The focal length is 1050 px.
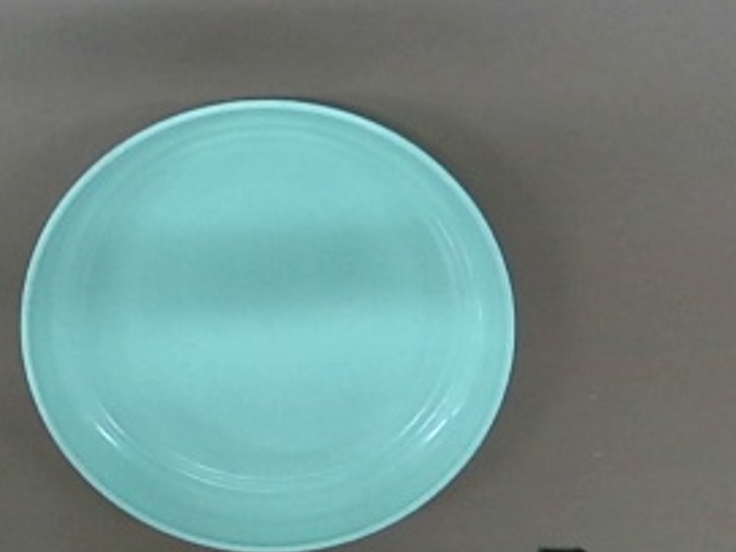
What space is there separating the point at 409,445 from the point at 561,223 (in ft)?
0.374

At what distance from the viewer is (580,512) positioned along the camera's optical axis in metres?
0.493

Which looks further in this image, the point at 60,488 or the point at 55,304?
the point at 60,488

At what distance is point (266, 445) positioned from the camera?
464 mm

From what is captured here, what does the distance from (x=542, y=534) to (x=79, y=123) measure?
277 mm

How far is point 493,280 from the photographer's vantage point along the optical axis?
1.390 ft

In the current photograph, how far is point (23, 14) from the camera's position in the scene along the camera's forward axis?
0.395 meters

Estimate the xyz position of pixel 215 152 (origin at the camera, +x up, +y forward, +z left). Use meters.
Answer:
(0.049, 0.413, 0.061)

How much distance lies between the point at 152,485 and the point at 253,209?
0.128m

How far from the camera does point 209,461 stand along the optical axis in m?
0.461

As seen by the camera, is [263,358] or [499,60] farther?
[263,358]

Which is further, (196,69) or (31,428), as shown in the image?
(31,428)

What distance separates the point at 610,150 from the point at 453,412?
0.415ft

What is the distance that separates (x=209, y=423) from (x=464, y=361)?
4.44 inches

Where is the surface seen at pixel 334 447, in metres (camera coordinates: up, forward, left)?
(-0.074, 0.465, 0.016)

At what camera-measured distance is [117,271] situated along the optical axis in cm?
42.9

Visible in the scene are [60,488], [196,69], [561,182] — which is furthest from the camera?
[60,488]

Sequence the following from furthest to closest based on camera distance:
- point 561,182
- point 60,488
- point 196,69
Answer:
1. point 60,488
2. point 561,182
3. point 196,69

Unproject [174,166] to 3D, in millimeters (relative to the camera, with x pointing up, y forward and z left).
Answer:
(44, 412, 77)

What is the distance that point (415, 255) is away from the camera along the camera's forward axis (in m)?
0.435

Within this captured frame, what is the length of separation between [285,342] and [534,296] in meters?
0.107

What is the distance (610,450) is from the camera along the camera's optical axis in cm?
48.2

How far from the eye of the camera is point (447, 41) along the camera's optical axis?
41.2 cm
